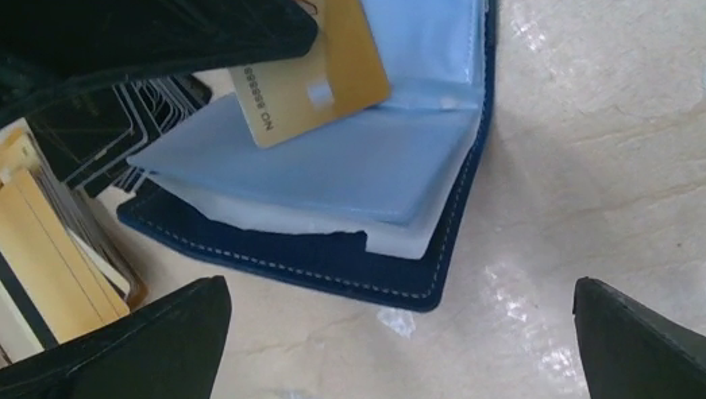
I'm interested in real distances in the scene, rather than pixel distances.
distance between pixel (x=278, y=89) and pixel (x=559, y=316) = 12.5 cm
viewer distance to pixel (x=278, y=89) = 18.9 cm
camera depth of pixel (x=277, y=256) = 17.2 cm
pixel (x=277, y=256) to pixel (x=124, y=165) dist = 11.1 cm
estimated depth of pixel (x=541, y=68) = 18.9 cm
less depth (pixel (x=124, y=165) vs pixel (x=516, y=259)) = pixel (x=516, y=259)
